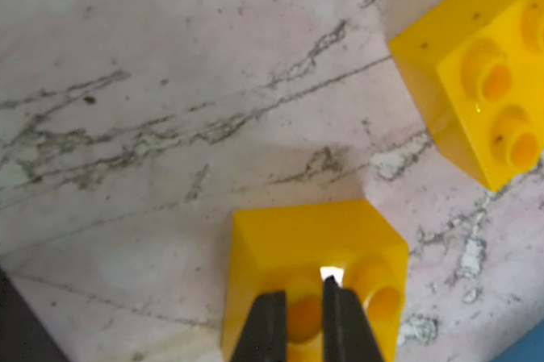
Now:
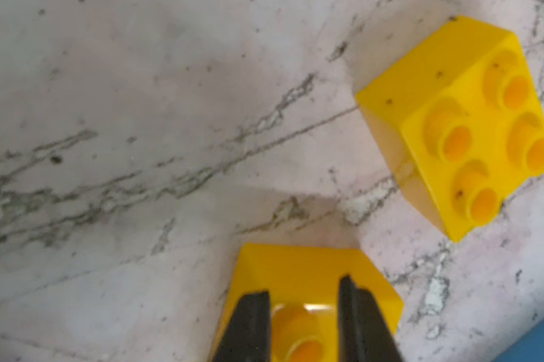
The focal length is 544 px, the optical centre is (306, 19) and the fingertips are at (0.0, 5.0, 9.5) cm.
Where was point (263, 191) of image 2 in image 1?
[296, 141]
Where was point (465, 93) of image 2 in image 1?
[503, 33]
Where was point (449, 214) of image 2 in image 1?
[489, 162]
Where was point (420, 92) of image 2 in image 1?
[457, 34]
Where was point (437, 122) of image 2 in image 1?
[475, 62]
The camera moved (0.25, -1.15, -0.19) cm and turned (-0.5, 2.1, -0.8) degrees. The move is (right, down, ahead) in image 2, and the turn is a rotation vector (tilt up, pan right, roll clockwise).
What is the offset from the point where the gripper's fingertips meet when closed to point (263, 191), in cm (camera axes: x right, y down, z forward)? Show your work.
In image 1: (296, 141)
Lens distortion: small
Without the rotation = (296, 141) rotated by (0.5, -2.1, 0.8) degrees = (274, 136)
Parallax in y = 136 - 191 = -55 px
Pixels from centre = 136 - 19 = 117 px
Depth = (focal length * move down - pixels from centre * move ahead) / parallax = (544 * (-1.15) - 117 * (-0.19)) / (-55) = (-625.6 - (-22.23)) / (-55) = -603.37 / (-55) = 11.0 cm
Right of the camera ≈ -0.9 cm
Down from the camera ≈ 3.3 cm
Offset = (right, down, depth) - fingertips = (-0.9, 3.3, 11.0) - (0.0, 5.0, 9.5) = (-0.9, -1.7, 1.5) cm
Between the fingers? no
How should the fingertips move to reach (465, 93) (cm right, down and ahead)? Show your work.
In image 1: (503, 33)
Lens distortion: small
Without the rotation = (503, 33) rotated by (0.5, -2.1, 0.8) degrees = (481, 31)
Parallax in y = 31 - 93 = -62 px
Pixels from centre = 31 - 19 = 12 px
Depth = (focal length * move down - pixels from centre * move ahead) / parallax = (544 * (-1.15) - 12 * (-0.19)) / (-62) = (-625.6 - (-2.28)) / (-62) = -623.32 / (-62) = 10.1 cm
Right of the camera = (x - centre x) * depth / focal length = (465 - 306) * 10.1 / 544 = 3.0 cm
Down from the camera = (y - centre y) * depth / focal length = (93 - 19) * 10.1 / 544 = 1.4 cm
Offset = (right, down, depth) - fingertips = (3.0, 1.4, 10.1) - (0.0, 5.0, 9.5) = (3.0, -3.6, 0.6) cm
Between the fingers? no
